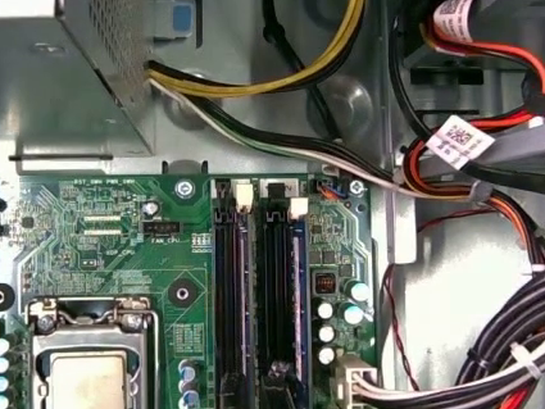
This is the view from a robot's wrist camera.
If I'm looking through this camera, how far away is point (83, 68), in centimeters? Around 9.3 centimeters.
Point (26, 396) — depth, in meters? 0.195 meters from the camera.
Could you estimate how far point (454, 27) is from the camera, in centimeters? That's 16.9 centimeters.
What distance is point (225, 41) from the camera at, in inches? Estimated at 8.9 inches.
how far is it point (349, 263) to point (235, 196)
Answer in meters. roughly 0.056 meters
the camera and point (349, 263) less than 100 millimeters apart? no
